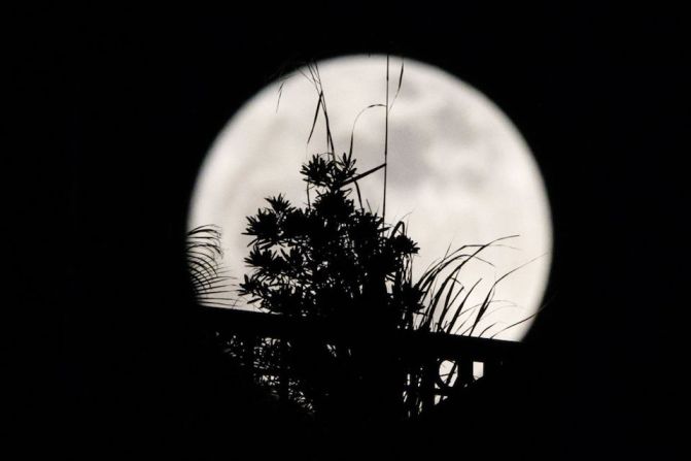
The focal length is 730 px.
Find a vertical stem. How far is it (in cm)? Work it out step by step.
Location: (385, 146)
Endpoints: (385, 225), (387, 54)
Size in pixels = sqrt((387 - 385)^2 + (225 - 54)^2) = 171 px
True size ≈ 60.0 cm
Distance = focal length * true size / size in pixels = 730 * 60.0 / 171 = 256.1 cm
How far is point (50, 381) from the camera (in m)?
2.103
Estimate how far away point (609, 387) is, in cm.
314.8
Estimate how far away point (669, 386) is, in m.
3.103
